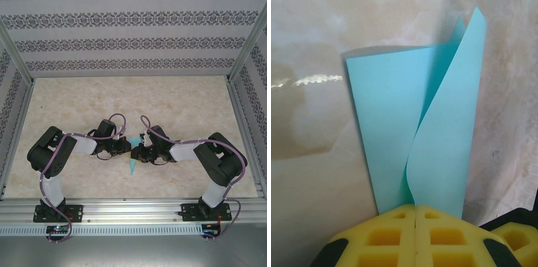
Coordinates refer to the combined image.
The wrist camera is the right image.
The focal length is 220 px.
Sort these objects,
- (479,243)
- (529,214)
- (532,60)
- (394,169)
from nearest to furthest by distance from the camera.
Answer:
(479,243), (394,169), (529,214), (532,60)

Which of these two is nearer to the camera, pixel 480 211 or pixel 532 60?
pixel 480 211

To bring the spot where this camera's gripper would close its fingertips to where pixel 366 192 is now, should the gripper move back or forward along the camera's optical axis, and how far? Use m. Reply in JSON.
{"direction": "back", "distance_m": 0.017}

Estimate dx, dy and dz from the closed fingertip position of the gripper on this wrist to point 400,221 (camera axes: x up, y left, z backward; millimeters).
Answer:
(5, 6, 19)

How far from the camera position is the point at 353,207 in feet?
0.241

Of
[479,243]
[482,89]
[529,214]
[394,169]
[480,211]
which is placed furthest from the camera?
[480,211]

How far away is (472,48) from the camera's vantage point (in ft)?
0.325

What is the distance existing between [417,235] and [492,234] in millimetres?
23

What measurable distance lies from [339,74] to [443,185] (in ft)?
0.226

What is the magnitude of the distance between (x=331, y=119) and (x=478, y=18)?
0.084 meters

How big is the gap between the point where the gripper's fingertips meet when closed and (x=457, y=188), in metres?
0.030

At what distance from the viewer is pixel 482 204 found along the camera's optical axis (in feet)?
0.534

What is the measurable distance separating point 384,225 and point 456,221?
0.024 metres

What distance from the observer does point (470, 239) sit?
2.46 inches

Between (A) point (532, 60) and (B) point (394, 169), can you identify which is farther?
(A) point (532, 60)

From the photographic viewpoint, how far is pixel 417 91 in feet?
0.274

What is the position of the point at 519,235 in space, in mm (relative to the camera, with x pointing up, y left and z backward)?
(-45, -52, -95)

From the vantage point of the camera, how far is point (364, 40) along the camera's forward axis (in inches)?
2.61

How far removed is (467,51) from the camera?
9.7 cm

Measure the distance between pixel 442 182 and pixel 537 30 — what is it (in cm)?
18.7

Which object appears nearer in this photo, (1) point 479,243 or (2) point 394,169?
(1) point 479,243

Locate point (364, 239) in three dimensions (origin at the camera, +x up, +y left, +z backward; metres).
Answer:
(-0.031, 0.012, -0.064)

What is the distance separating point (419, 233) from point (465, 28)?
9.4 cm

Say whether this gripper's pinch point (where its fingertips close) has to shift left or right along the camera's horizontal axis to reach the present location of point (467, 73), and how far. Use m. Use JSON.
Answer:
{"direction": "right", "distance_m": 0.025}

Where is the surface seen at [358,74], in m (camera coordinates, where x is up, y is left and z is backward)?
(0.017, 0.014, -0.066)

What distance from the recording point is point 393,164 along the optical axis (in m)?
0.081

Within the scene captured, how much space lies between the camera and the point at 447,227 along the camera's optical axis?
7.0cm
